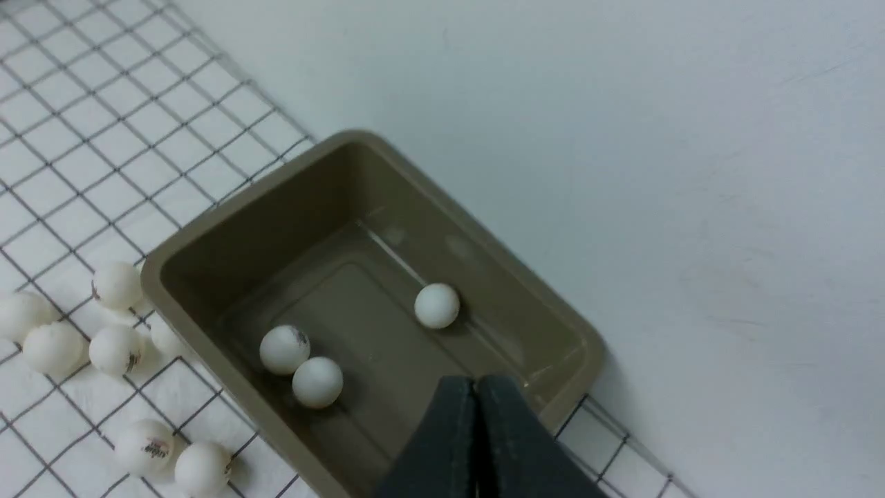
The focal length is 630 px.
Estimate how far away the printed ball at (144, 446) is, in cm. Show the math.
Real span ≈ 4.2 cm
Opposite edges: (131, 473), (157, 421)
Span in the image = √((157 - 131)² + (473 - 421)²) = 58 px
Distance from the camera = focal length · real span / span in the image = 630 · 4.2 / 58 = 45.6 cm
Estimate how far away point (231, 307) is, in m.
0.56
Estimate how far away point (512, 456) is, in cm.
8.6
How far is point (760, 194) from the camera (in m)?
0.33
